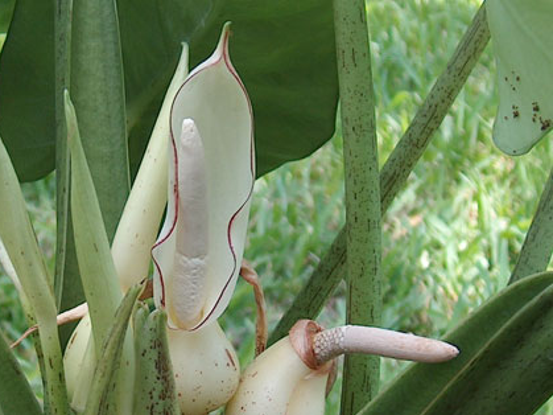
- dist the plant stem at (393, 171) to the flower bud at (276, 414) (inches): 9.8
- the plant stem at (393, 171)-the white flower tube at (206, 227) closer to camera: white flower tube
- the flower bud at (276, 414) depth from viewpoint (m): 0.644
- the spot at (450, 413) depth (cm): 64.4
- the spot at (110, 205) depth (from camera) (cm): 77.4
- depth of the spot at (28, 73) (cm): 90.7
